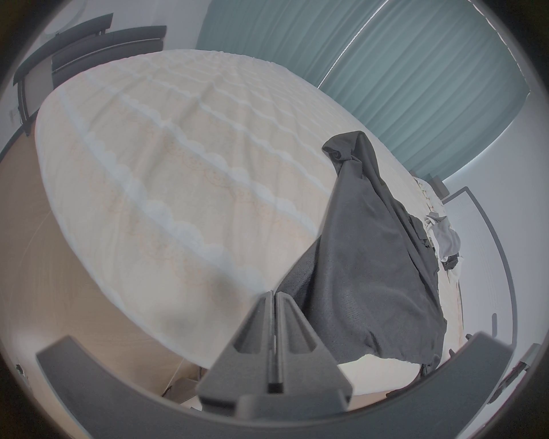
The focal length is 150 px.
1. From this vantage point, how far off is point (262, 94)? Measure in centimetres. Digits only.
27.1
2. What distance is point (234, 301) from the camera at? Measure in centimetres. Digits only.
9.2
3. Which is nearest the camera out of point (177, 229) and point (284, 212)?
point (177, 229)
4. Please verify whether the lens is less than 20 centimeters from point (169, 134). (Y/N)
Y
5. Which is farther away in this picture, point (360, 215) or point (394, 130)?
point (394, 130)
